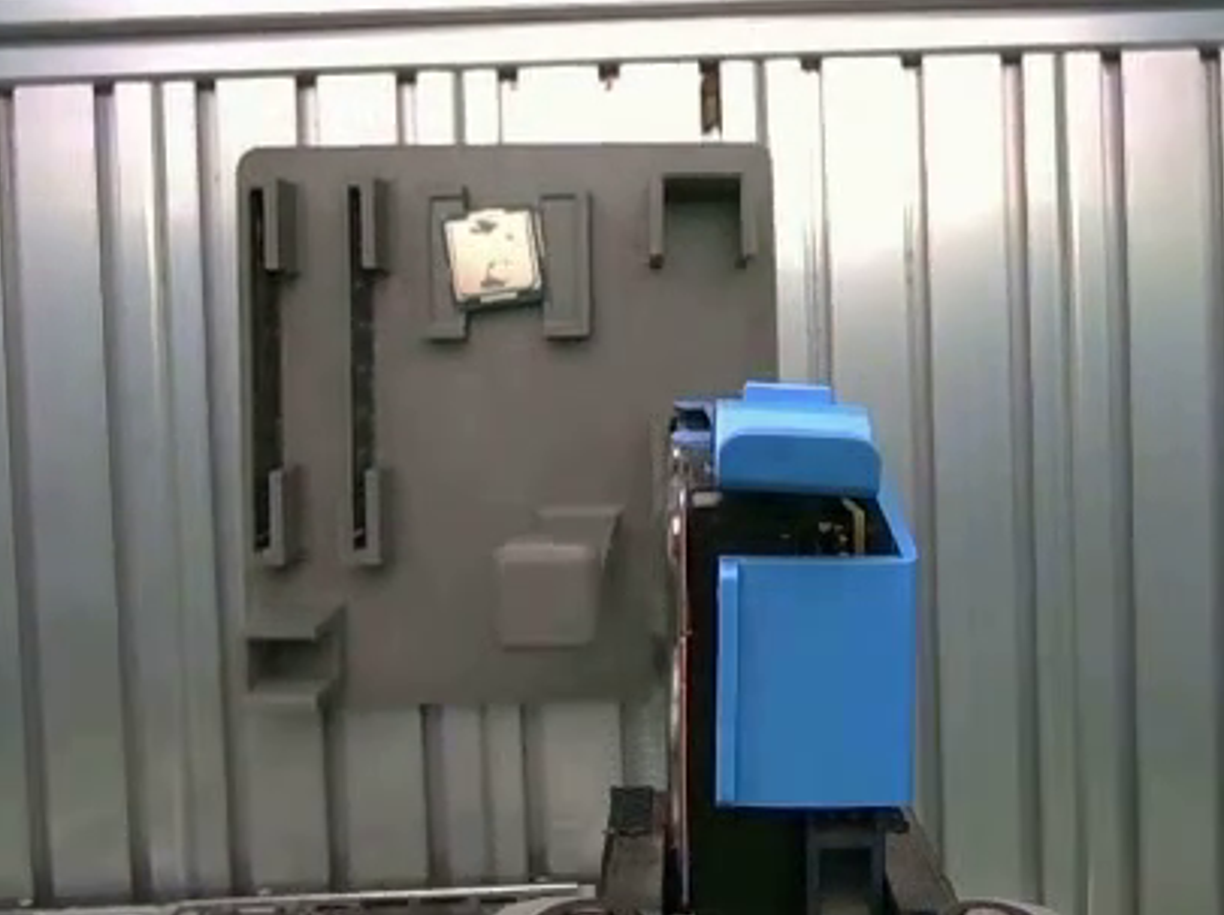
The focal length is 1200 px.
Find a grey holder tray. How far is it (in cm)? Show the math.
Pixel: (460, 382)
Edge pixels: (507, 146), (507, 699)
Apparent size = 699 - 146 = 553 px
Physical size ≈ 21.7 cm
Depth = focal length × physical size / apparent size = 1200 × 21.7 / 553 = 47.1 cm
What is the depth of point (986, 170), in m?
0.475
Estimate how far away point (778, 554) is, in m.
0.123
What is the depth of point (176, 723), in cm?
47.6
